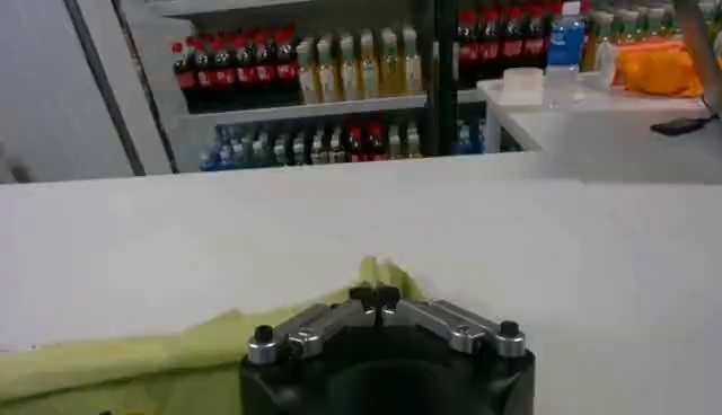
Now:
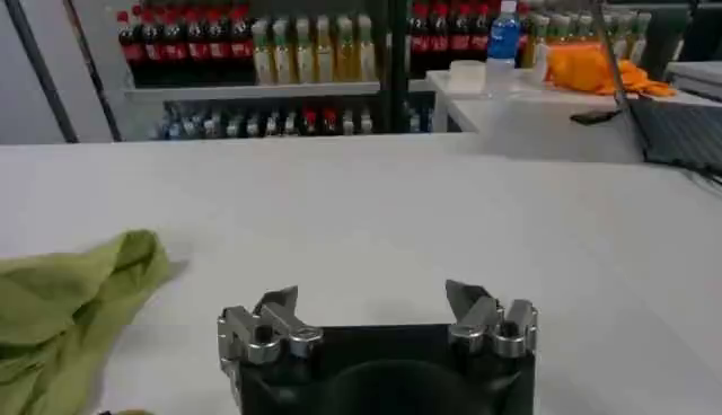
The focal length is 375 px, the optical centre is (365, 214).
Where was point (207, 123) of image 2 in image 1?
[255, 144]
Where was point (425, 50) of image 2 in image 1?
[475, 59]
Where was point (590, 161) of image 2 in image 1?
[684, 183]
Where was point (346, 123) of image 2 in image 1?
[392, 138]
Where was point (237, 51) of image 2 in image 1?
[283, 72]
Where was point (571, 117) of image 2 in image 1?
[652, 127]
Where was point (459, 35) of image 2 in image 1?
[511, 40]
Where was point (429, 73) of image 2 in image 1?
[479, 84]
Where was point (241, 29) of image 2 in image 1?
[287, 51]
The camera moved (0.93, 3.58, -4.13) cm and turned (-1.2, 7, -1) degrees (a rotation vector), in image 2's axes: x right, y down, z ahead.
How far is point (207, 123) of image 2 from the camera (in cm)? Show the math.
Match in image 1: (255, 144)
Lens distortion: small
Corrected for the turn = (255, 144) rotated by (1.2, -7, 1) degrees = (204, 130)
Parallax in y = 130 − 123 = 7 px, too small to triangulate
Depth by eye ≈ 136.9 cm
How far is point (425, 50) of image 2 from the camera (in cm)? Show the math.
Match in image 1: (475, 59)
Lens distortion: small
Corrected for the turn = (475, 59) rotated by (1.2, -7, 1) degrees = (430, 56)
Parallax in y = 56 − 50 = 6 px, too small to triangulate
Depth by eye ≈ 129.0 cm
